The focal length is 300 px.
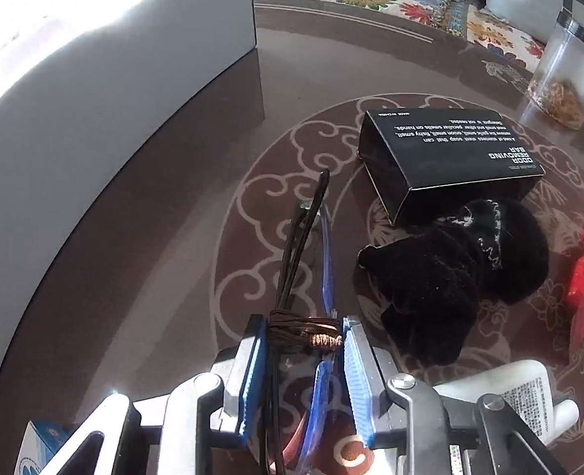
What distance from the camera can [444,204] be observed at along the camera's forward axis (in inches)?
5.17

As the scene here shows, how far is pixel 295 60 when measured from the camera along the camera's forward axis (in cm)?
24.5

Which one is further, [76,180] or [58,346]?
[76,180]

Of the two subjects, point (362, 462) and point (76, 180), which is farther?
point (76, 180)

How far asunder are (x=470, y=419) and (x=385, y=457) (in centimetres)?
5.3

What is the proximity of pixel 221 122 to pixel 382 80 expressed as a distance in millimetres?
140

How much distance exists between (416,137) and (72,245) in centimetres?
20.7

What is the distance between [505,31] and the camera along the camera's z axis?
56.0 cm

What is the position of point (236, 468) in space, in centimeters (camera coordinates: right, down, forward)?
(-2.3, 9.4, 9.6)

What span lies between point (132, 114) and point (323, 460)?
0.220 meters

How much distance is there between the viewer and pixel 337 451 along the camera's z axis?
0.099 metres

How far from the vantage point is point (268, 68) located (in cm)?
23.7

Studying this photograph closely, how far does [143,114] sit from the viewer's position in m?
0.178

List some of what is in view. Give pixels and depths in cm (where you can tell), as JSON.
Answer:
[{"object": "black glove", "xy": [454, 268], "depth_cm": 9.9}, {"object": "large grey box", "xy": [75, 130], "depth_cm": 13.2}, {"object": "clear jar", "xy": [570, 71]}, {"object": "black carton", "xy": [449, 154], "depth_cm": 13.1}, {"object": "white tube", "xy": [518, 396], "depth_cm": 8.8}]

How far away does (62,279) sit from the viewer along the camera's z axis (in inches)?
5.55

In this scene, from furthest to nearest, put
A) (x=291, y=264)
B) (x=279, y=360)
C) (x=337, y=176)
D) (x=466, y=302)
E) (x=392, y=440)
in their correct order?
(x=337, y=176) → (x=291, y=264) → (x=279, y=360) → (x=466, y=302) → (x=392, y=440)

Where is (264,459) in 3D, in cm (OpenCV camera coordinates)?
(-1.2, 8.8, 9.7)

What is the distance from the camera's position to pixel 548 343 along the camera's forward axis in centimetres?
11.2
